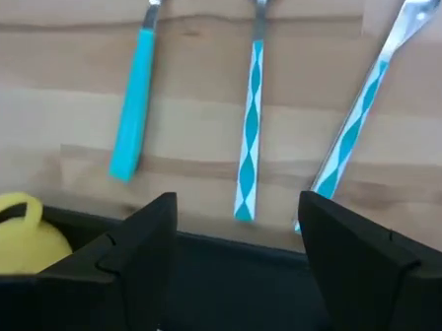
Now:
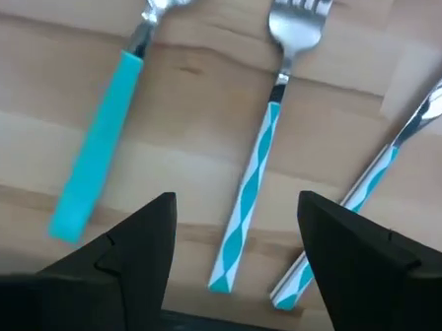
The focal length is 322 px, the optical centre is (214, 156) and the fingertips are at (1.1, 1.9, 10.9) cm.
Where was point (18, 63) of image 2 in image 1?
[82, 56]
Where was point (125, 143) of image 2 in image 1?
[157, 99]
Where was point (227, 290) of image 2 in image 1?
[250, 217]
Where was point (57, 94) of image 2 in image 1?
[107, 72]
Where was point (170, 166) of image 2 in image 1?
[189, 115]
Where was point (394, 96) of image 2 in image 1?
[373, 13]
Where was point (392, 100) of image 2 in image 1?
[372, 18]
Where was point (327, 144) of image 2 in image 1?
[315, 71]
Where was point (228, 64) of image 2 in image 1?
[218, 22]
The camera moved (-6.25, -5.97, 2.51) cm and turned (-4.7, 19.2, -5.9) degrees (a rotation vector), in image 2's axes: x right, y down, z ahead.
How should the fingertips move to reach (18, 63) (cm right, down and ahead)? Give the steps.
Match in image 1: (82, 56)
Lens distortion: small
With the camera's turn undone = (82, 56) rotated by (4.7, -19.2, 5.9) degrees = (-62, -25)
Disparity in y = -25 - 63 = -88 px
Pixels from centre = -25 - 156 = -181 px
Depth = (focal length * move down - pixels from centre * move ahead) / disparity = (322 * (-5.97) - (-181) * 2.51) / (-88) = (-1922.34 - (-454.31)) / (-88) = -1468.03 / (-88) = 16.7 cm
Right of the camera ≈ -10.3 cm
Down from the camera ≈ -4.9 cm
From the fingertips = (right, down, depth) - fingertips = (-10.3, -4.9, 16.7) - (1.1, 1.9, 10.9) = (-11.4, -6.8, 5.8) cm
Between the fingers? no
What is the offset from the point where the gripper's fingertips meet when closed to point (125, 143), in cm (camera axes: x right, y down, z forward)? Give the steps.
Match in image 1: (157, 99)
Lens distortion: small
With the camera's turn undone = (157, 99) rotated by (4.7, -19.2, 5.9) degrees = (40, 49)
Disparity in y = 49 - 143 = -94 px
Pixels from centre = 49 - 156 = -107 px
Depth = (focal length * move down - pixels from centre * move ahead) / disparity = (322 * (-5.97) - (-107) * 2.51) / (-94) = (-1922.34 - (-268.57)) / (-94) = -1653.77 / (-94) = 17.6 cm
Right of the camera = (x - centre x) * depth / focal length = (125 - 214) * 17.6 / 322 = -4.9 cm
Down from the camera = (y - centre y) * depth / focal length = (143 - 156) * 17.6 / 322 = -0.7 cm
From the fingertips = (right, down, depth) - fingertips = (-4.9, -0.7, 17.6) - (1.1, 1.9, 10.9) = (-6.0, -2.6, 6.7) cm
Between the fingers? no
